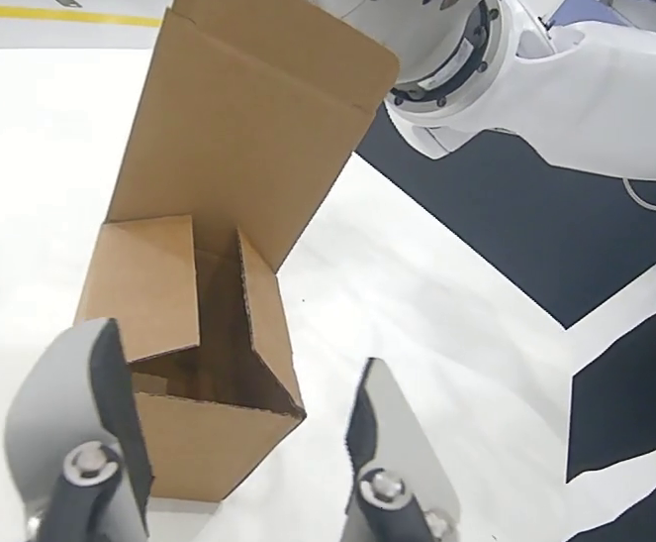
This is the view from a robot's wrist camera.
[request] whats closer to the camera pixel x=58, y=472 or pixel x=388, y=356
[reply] Closer: pixel x=58, y=472
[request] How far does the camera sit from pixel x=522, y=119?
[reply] I'd say 340 millimeters.
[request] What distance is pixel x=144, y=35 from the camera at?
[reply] Approximately 2575 millimeters.
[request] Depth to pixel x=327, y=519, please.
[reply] It's about 235 millimeters away.
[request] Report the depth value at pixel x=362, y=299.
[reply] I'd estimate 421 millimeters.
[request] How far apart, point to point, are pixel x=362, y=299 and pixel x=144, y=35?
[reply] The distance is about 2676 millimeters.
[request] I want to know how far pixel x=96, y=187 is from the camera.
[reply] Looks like 332 millimeters.
